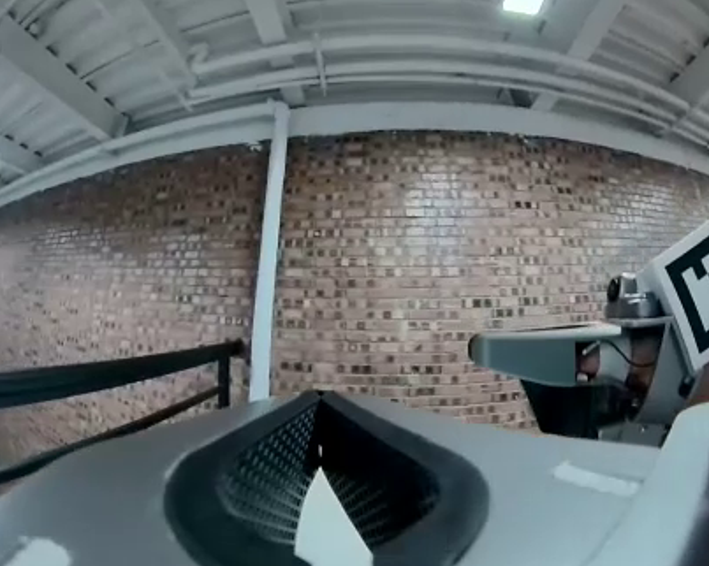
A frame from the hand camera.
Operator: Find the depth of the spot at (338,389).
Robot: Roughly 138.7 cm.
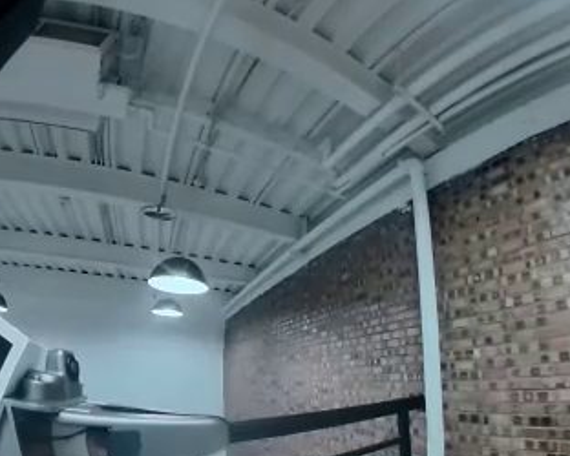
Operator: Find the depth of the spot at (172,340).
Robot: Roughly 468.6 cm.
